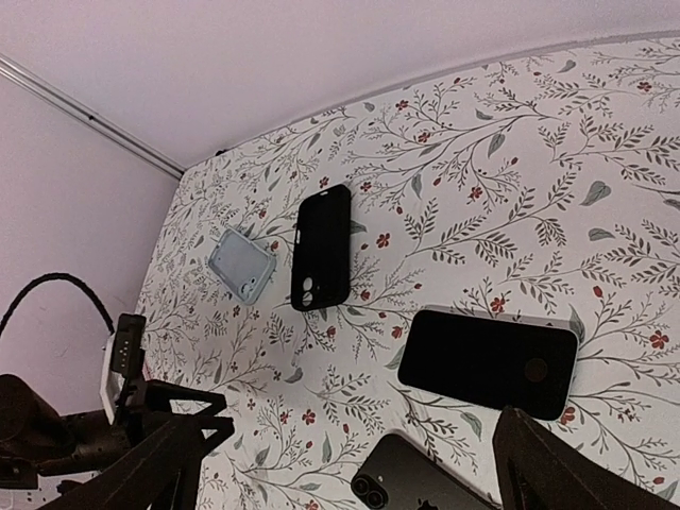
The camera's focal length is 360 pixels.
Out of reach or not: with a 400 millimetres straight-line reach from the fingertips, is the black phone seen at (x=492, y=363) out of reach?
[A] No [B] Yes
[A]
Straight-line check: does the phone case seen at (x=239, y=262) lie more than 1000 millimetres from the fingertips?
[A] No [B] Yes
[A]
